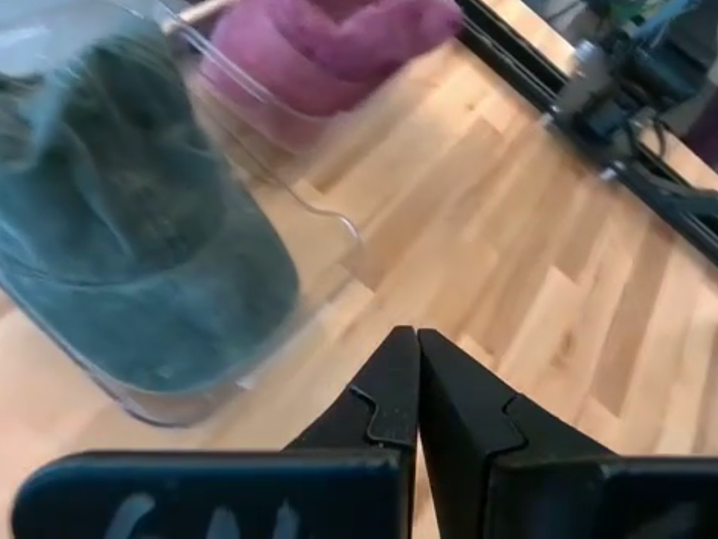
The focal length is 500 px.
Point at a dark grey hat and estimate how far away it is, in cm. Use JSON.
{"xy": [95, 203], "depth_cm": 25.4}
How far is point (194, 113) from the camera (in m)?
0.296
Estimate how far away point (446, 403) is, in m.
0.078
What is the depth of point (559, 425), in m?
0.066
